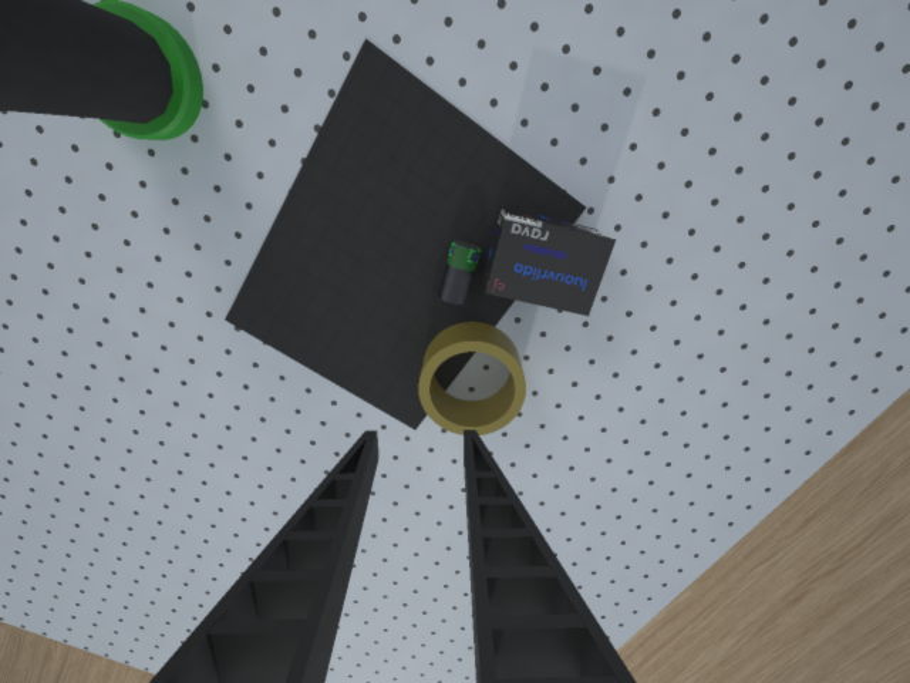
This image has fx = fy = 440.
Relative to the jaws and in their own frame, pixel (201, 27) is 176 millimeters to the left, 197 millimeters up and 262 millimeters forward.
Ignoring sideways offset, the battery at (458, 272) is ahead of the fingertips along the gripper's pointing direction by 235 millimeters.
Relative to where the gripper currently aims, the box at (546, 261) lies 85 millimeters to the right and 31 millimeters up.
The TCP must translate sideways to align with pixel (873, 171), by 357 millimeters to the right.
The horizontal and vertical correction to target the battery at (458, 272) is 19 millimeters to the right and 16 millimeters up.
